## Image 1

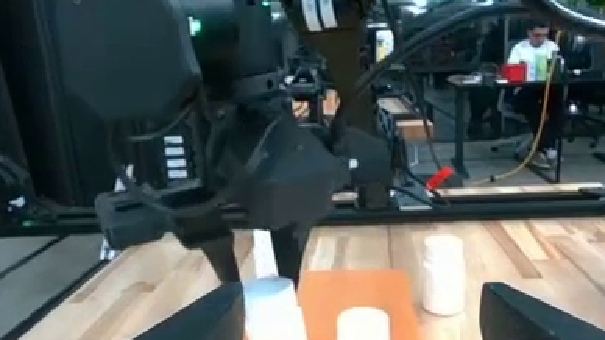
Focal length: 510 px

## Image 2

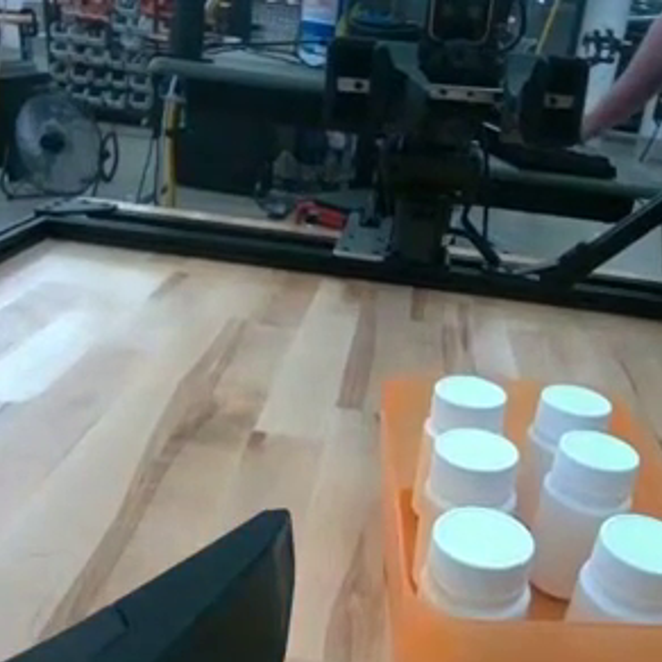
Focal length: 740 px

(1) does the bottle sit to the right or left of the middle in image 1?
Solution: right
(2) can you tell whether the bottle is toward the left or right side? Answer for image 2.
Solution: right
